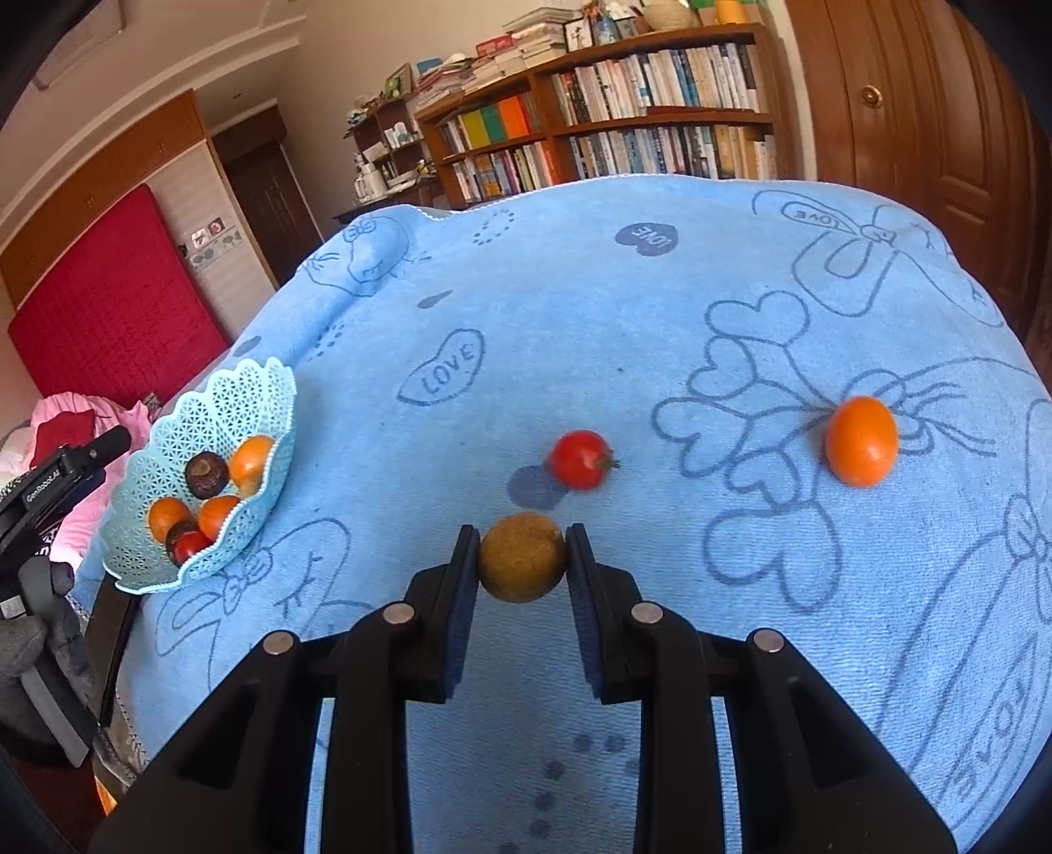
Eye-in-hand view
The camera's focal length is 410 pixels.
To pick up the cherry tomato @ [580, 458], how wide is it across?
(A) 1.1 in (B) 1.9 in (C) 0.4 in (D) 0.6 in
A
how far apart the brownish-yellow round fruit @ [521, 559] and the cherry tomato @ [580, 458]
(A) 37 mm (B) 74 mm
B
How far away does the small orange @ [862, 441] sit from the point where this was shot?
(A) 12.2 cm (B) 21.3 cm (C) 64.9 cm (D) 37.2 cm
A
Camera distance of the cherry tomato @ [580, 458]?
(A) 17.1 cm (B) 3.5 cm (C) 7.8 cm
A
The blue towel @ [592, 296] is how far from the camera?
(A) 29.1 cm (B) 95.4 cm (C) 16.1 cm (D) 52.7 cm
A
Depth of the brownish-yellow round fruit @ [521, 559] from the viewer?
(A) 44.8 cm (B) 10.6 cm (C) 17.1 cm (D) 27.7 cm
B
